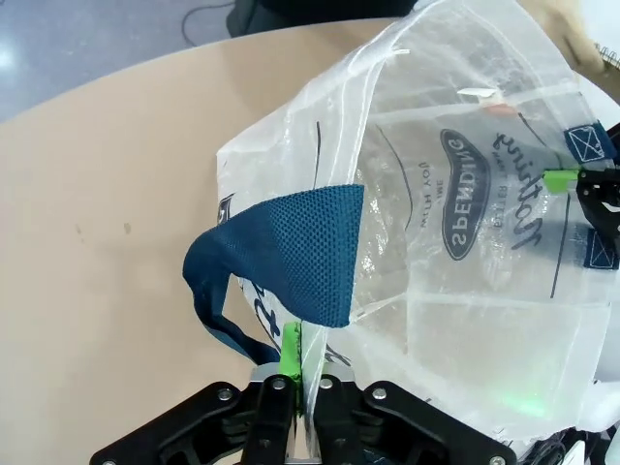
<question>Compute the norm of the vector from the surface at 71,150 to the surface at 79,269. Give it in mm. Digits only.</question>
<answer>139</answer>
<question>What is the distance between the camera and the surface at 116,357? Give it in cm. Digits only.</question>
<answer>33.1</answer>
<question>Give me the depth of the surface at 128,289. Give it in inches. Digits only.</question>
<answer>13.4</answer>
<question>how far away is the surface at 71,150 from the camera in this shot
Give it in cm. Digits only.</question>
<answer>32.3</answer>
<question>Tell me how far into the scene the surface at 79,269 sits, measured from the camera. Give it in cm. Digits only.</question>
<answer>32.4</answer>
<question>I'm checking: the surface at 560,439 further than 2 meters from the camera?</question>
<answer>no</answer>
